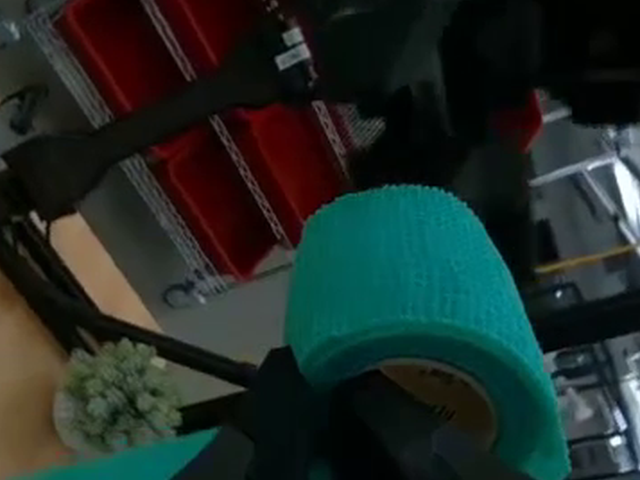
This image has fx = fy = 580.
The depth of the cardboard core located at x=458, y=396 is 0.1 m.
The range offset of the spot at x=323, y=192 beyond the spot at x=493, y=353 is 2.2 m.
Comparing how far the spot at x=133, y=151 and the spot at x=149, y=83 are from the camera, the farther is the spot at x=149, y=83.
Measured from the camera, the spot at x=309, y=88 is 0.6 m away.
Between the spot at x=232, y=237 and the spot at x=160, y=38, the lens is nearest to the spot at x=160, y=38.
The Euclidean distance from the cardboard core located at x=458, y=396 to the spot at x=323, y=192 measures 2.2 m.
